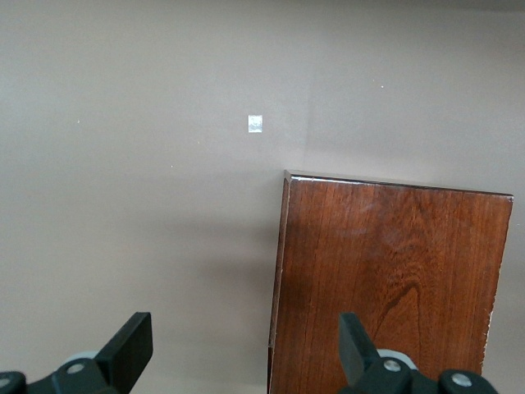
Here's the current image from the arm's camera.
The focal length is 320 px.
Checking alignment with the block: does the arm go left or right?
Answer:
right
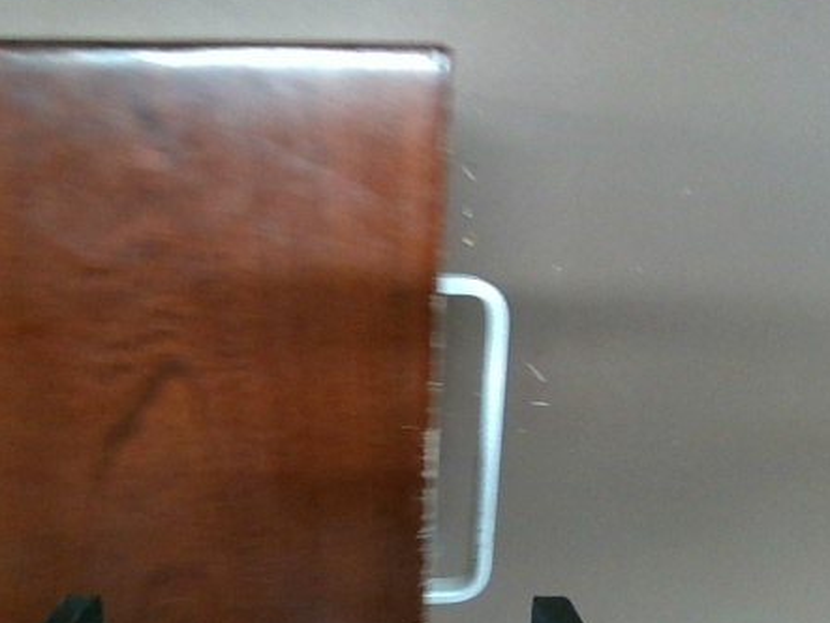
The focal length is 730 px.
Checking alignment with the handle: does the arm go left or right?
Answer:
right
